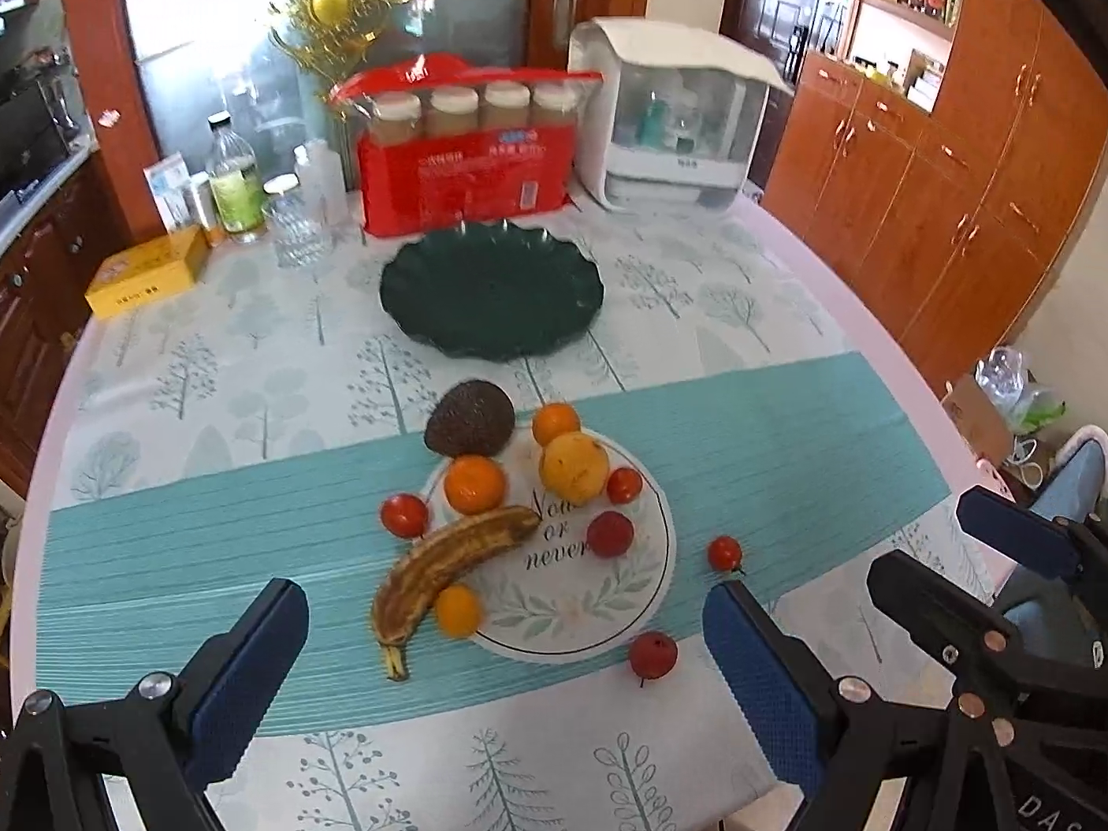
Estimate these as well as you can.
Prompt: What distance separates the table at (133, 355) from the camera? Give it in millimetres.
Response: about 465 millimetres

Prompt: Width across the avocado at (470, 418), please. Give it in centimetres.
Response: about 6.3 centimetres

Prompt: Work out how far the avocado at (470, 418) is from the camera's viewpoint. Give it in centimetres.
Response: about 36.2 centimetres

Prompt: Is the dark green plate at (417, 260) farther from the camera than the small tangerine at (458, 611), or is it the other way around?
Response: the dark green plate

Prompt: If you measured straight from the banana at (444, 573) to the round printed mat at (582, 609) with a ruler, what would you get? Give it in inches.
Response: about 4.0 inches

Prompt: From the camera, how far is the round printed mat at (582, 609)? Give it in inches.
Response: about 13.1 inches

